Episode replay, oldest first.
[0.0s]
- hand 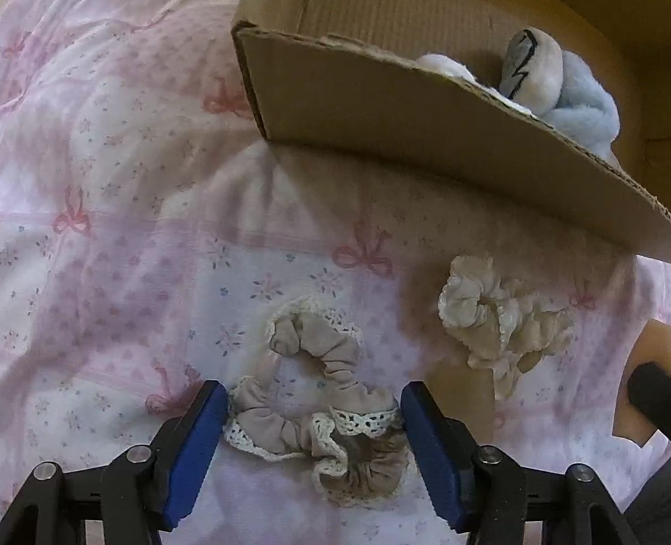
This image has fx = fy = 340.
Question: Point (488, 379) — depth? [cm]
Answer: Roughly 12.7 cm.

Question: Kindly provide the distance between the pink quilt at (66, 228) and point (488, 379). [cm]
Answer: Roughly 18.0 cm.

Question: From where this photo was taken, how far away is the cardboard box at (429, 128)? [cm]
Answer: Roughly 8.7 cm.

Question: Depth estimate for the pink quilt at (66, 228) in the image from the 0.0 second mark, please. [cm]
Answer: Roughly 10.3 cm.

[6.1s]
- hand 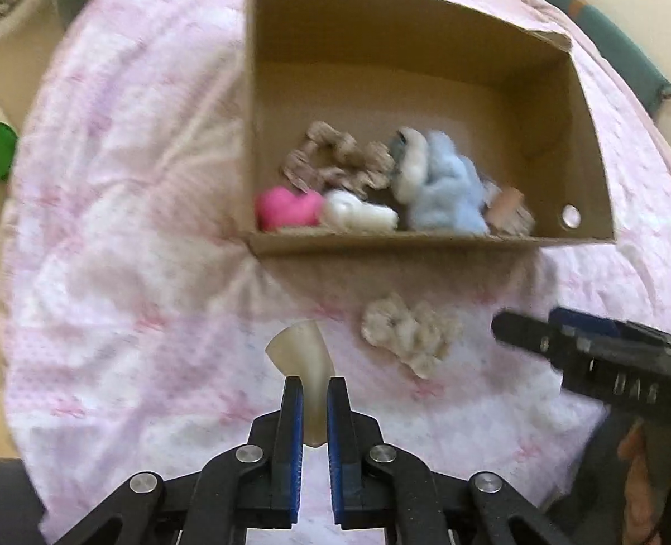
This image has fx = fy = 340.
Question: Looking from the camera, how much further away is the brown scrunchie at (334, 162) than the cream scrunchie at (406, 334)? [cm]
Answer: Roughly 5.0 cm.

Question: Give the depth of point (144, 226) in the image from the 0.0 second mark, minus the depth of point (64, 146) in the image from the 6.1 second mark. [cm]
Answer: -11.6 cm.

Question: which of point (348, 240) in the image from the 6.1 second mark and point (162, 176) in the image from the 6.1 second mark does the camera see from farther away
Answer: Point (162, 176) in the image from the 6.1 second mark.

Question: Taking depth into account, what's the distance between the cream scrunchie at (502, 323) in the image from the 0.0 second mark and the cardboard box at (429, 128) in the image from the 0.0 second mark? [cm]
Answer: Roughly 7.4 cm.

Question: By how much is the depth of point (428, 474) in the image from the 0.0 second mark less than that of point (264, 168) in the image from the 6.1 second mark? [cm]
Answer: 17.5 cm.

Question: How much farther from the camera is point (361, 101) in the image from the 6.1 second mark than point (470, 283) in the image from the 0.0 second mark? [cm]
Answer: 15.8 cm.

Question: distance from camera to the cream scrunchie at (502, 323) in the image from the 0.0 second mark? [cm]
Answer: Roughly 11.7 cm.

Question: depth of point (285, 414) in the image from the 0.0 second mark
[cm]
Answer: Roughly 11.2 cm.

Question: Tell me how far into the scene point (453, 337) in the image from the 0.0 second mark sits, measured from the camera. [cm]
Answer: Roughly 13.5 cm.

